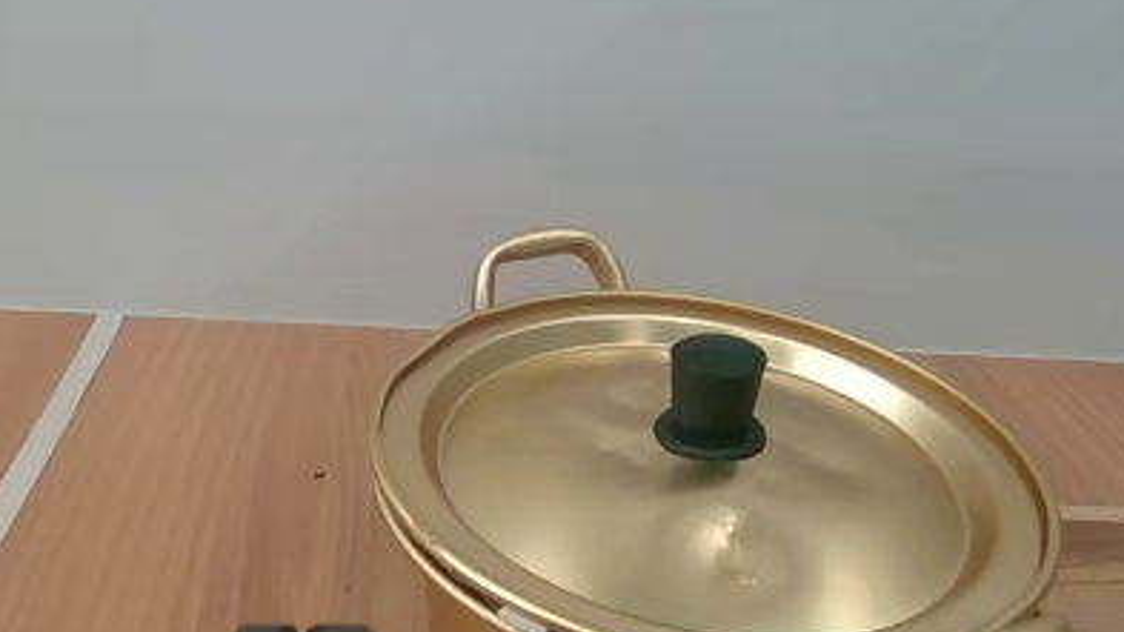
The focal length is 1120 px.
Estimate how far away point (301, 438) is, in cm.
42.1
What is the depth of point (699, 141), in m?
0.45
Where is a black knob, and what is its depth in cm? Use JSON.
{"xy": [713, 393], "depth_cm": 27.1}
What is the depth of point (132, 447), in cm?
41.3
